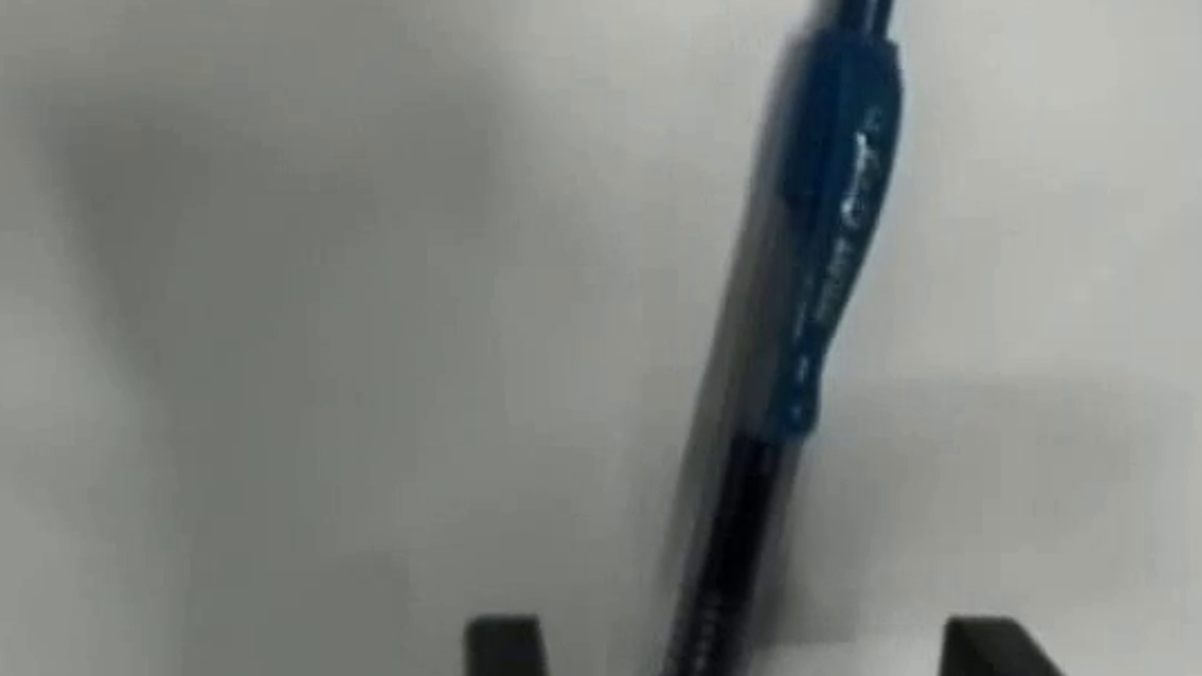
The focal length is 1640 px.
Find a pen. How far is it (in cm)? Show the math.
Pixel: (768, 471)
Opposite edges: (698, 409), (806, 437)
Size in pixels = √((806 − 698)² + (437 − 409)²) = 112 px
Actual size ≈ 1.3 cm
Depth = focal length × actual size / size in pixels = 1640 × 1.3 / 112 = 19.0 cm
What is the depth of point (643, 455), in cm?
19.2
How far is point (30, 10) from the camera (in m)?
0.180
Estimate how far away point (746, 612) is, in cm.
19.0
